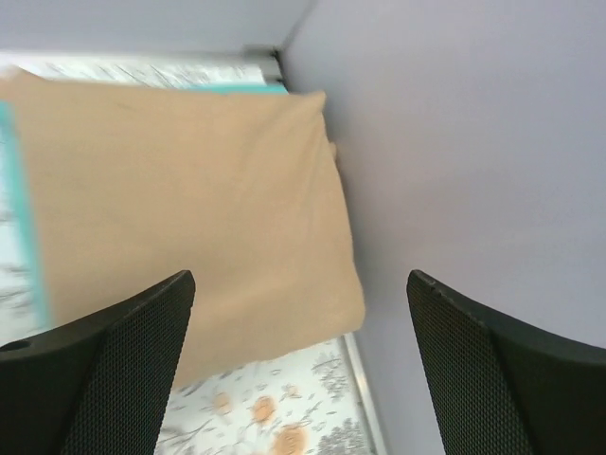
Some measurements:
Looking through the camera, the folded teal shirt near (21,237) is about 25.2 centimetres away.
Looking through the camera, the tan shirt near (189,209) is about 25.9 centimetres away.
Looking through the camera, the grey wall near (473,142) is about 24.5 centimetres away.
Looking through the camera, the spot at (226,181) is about 27.6 centimetres away.
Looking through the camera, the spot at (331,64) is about 34.2 centimetres away.
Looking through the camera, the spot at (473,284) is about 26.9 centimetres away.
